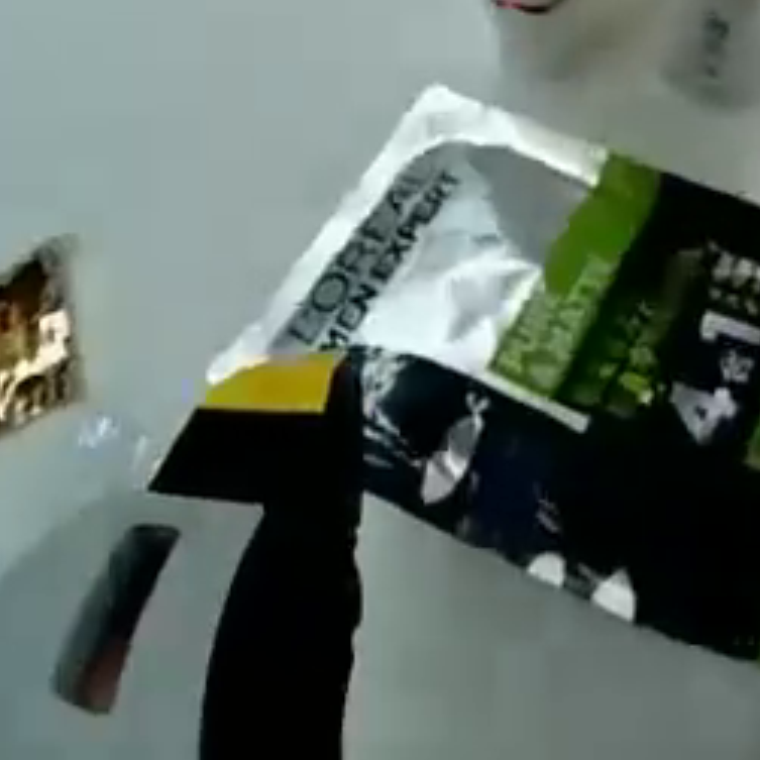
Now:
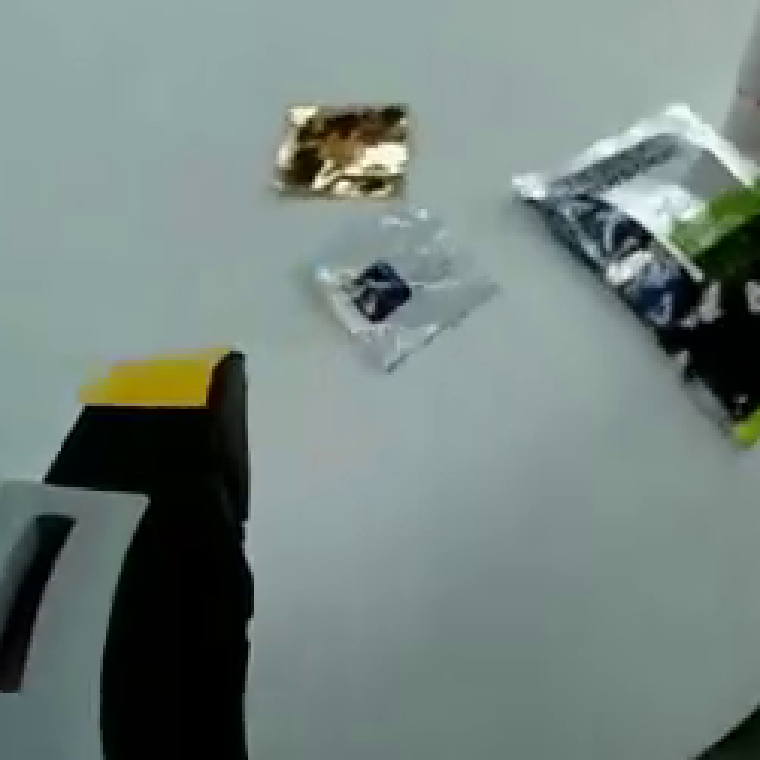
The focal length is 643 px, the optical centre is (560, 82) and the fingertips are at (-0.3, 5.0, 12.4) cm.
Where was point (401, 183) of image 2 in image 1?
[75, 374]
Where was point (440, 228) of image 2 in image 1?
[137, 437]
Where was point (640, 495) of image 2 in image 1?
out of view
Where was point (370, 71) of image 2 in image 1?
[45, 200]
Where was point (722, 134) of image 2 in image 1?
[512, 105]
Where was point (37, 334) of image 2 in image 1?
out of view
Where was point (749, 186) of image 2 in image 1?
[593, 182]
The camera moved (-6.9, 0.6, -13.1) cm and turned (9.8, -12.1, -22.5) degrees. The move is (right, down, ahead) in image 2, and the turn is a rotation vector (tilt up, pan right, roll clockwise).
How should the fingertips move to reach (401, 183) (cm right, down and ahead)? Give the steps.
Match in image 1: (75, 374)
Lens distortion: too large to triangulate
Depth by eye ≈ 29.3 cm
Right of the camera ≈ -7.5 cm
Down from the camera ≈ 4.7 cm
From the fingertips = (right, down, depth) − fingertips = (-7.5, 4.7, 29.3) − (-0.3, 5.0, 12.4) = (-7.2, -0.3, 16.9) cm
Between the fingers? no
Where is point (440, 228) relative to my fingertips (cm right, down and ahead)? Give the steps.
Match in image 1: (137, 437)
Lens distortion: too large to triangulate
Depth by eye ≈ 27.4 cm
Right of the camera ≈ -5.3 cm
Down from the camera ≈ 6.4 cm
From the fingertips = (right, down, depth) − fingertips = (-5.3, 6.4, 27.4) − (-0.3, 5.0, 12.4) = (-5.0, 1.4, 15.0) cm
Between the fingers? no
